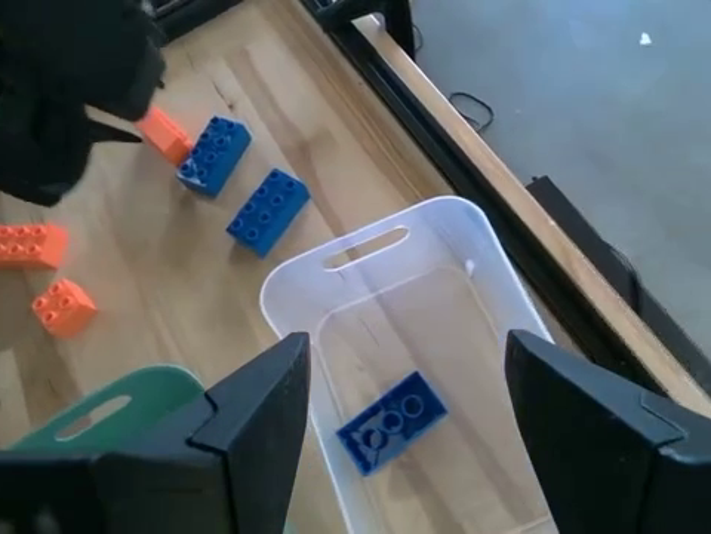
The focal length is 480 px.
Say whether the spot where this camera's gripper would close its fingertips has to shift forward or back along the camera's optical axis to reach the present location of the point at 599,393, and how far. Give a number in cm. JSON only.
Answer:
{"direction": "back", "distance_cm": 3.7}

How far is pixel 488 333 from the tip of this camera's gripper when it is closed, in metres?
0.235

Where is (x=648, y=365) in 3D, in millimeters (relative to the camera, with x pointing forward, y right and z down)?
(291, 181, 61)

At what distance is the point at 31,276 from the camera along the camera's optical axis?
0.407 meters

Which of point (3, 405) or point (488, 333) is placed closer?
point (488, 333)

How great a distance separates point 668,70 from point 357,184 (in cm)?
143.2

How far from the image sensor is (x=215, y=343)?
35.9cm

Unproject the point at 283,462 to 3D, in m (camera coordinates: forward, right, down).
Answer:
(0.084, -0.013, 0.034)

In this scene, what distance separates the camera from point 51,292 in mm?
370

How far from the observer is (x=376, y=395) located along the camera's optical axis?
32.7 cm

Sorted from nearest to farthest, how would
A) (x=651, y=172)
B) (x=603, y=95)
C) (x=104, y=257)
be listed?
1. (x=104, y=257)
2. (x=651, y=172)
3. (x=603, y=95)

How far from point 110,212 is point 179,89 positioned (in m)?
0.136

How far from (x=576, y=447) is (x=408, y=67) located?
0.391 m

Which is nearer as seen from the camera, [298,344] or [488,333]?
[298,344]

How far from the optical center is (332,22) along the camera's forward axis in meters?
0.446

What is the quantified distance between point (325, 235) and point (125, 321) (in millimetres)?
170

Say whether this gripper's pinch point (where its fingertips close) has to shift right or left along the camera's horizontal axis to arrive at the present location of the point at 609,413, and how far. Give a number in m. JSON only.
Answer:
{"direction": "right", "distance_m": 0.023}

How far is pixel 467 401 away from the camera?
0.315 metres

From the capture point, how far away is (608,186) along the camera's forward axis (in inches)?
49.75

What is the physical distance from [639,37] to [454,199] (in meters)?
1.551

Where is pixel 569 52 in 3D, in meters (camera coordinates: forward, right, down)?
(1.452, 0.657, -0.657)

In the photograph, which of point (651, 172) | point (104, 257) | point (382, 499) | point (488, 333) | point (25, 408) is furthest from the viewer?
point (651, 172)

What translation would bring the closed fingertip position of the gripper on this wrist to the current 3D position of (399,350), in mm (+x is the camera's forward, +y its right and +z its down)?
(226, 18, 39)

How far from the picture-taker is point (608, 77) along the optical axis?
1.394 m

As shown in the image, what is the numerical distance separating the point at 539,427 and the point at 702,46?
1.766m

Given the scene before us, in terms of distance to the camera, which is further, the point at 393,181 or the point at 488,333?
the point at 393,181

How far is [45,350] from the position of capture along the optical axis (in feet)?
1.243
